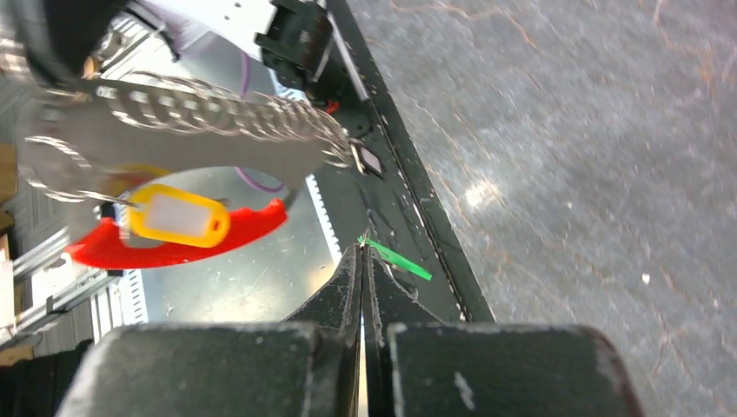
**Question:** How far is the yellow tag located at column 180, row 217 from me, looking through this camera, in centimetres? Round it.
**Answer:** It's about 15 cm away.

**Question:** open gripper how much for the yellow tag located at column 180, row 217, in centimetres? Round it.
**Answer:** Roughly 2 cm.

